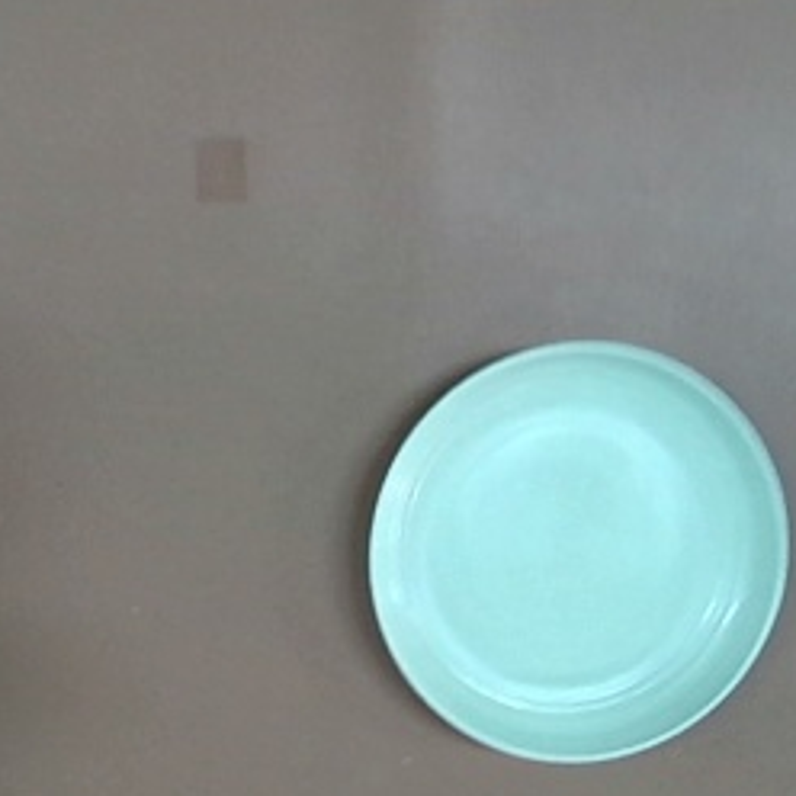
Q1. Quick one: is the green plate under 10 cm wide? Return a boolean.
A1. False

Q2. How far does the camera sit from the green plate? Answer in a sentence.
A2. The camera depth at the green plate is 59.6 cm.

